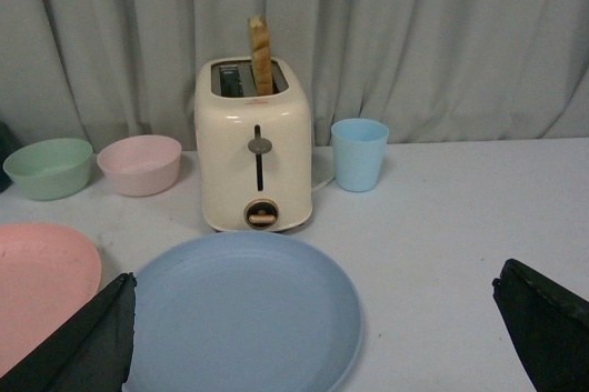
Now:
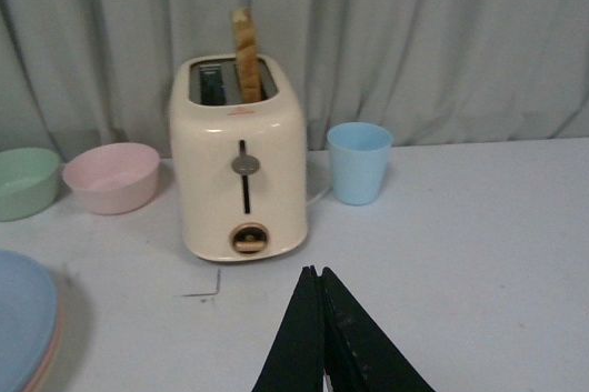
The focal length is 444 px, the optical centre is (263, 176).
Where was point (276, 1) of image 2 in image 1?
[287, 10]
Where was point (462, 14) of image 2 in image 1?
[453, 24]
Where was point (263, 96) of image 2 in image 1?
[276, 90]
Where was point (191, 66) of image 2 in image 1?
[212, 66]
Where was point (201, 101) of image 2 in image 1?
[222, 94]
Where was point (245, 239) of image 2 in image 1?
[257, 213]
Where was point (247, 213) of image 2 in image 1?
[260, 190]
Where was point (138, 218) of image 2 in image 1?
[162, 199]
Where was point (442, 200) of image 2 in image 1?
[434, 189]
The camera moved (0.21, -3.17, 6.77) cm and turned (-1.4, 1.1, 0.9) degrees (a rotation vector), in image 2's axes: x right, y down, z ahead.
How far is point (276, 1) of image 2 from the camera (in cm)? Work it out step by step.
Match in image 1: (287, 10)
Lens distortion: small
With the camera's turn undone = (287, 10) rotated by (1.4, -1.1, -0.9) degrees = (276, -3)
Parallax in y = -3 - 1 = -4 px, too small to triangulate
Estimated depth ≈ 51.4 cm
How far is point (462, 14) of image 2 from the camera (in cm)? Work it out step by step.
Match in image 1: (453, 24)
Lens distortion: small
With the camera's turn undone = (453, 24) rotated by (1.4, -1.1, -0.9) degrees = (442, 10)
Parallax in x = 442 - 462 = -20 px
Pixels from centre = 442 - 263 = 179 px
Depth = (focal length · move right - pixels from centre · move ahead) / parallax = (444 · 0.21 - 179 · 6.77) / (-20) = (93.24 - 1211.83) / (-20) = -1118.59 / (-20) = 55.9 cm
